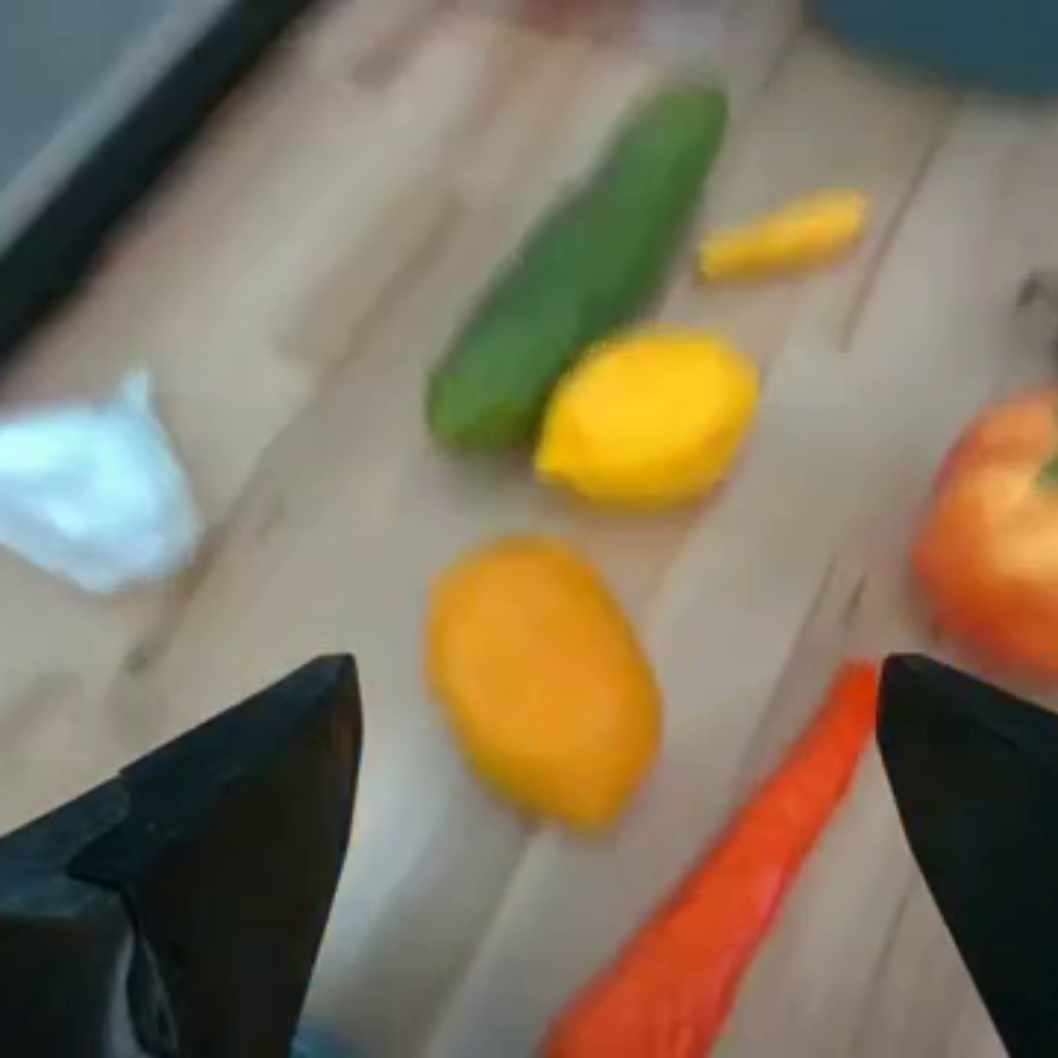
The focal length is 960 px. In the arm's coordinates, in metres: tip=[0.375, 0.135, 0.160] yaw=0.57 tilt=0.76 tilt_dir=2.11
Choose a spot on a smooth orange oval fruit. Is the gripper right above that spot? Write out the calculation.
Smooth orange oval fruit: pixel (545, 677)
Spot straight below the gripper: (556, 855)
Gap right in the image ≈ -0.004 m
Gap up in the image ≈ 0.037 m
Image right, in the arm's axes = (cos(yaw), sin(yaw)) = (cos(0.57), sin(0.57)) = (0.842, 0.540)
Image up, in the arm's axes = (-sin(yaw), cos(yaw)) = (-0.540, 0.842)
Move = gap right · image right + gap up · image up = -0.004 · (0.842, 0.540) + 0.037 · (-0.540, 0.842) = (-0.023, 0.029) m
Target = tip + move = (0.375, 0.135) + (-0.023, 0.029) = (0.352, 0.164) m
Length of the move = √((-0.023)² + 0.029²) = 0.037 m
Lined up (within 0.02 m)? 0.037 ≥ 0.02, so no
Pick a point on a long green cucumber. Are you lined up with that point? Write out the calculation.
Long green cucumber: pixel (577, 263)
Spot straight below the gripper: (556, 855)
Gap right in the image ≈ 0.007 m
Gap up in the image ≈ 0.169 m
Image right, in the arm's axes = (cos(yaw), sin(yaw)) = (cos(0.57), sin(0.57)) = (0.842, 0.540)
Image up, in the arm's axes = (-sin(yaw), cos(yaw)) = (-0.540, 0.842)
Move = gap right · image right + gap up · image up = 0.007 · (0.842, 0.540) + 0.169 · (-0.540, 0.842) = (-0.085, 0.146) m
Target = tip + move = (0.375, 0.135) + (-0.085, 0.146) = (0.290, 0.281) m
Length of the move = √((-0.085)² + 0.146²) = 0.169 m
Lined up (within 0.02 m)? 0.169 ≥ 0.02, so no
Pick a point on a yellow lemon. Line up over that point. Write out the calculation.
Yellow lemon: pixel (648, 418)
Spot straight below the gripper: (556, 855)
Gap right in the image ≈ 0.026 m
Gap up in the image ≈ 0.114 m
Image right, in the arm's axes = (cos(yaw), sin(yaw)) = (cos(0.57), sin(0.57)) = (0.842, 0.540)
Image up, in the arm's axes = (-sin(yaw), cos(yaw)) = (-0.540, 0.842)
Move = gap right · image right + gap up · image up = 0.026 · (0.842, 0.540) + 0.114 · (-0.540, 0.842) = (-0.040, 0.110) m
Target = tip + move = (0.375, 0.135) + (-0.040, 0.110) = (0.335, 0.245) m
Length of the move = √((-0.040)² + 0.110²) = 0.117 m
Already lined up (within 0.02 m)? 0.117 ≥ 0.02, so no
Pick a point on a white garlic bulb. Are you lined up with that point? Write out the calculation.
White garlic bulb: pixel (86, 489)
Spot straight below the gripper: (556, 855)
Gap right in the image ≈ -0.127 m
Gap up in the image ≈ 0.090 m
Image right, in the arm's axes = (cos(yaw), sin(yaw)) = (cos(0.57), sin(0.57)) = (0.842, 0.540)
Image up, in the arm's axes = (-sin(yaw), cos(yaw)) = (-0.540, 0.842)
Move = gap right · image right + gap up · image up = -0.127 · (0.842, 0.540) + 0.090 · (-0.540, 0.842) = (-0.156, 0.007) m
Target = tip + move = (0.375, 0.135) + (-0.156, 0.007) = (0.219, 0.142) m
Length of the move = √((-0.156)² + 0.007²) = 0.156 m
Lined up (within 0.02 m)? 0.156 ≥ 0.02, so no
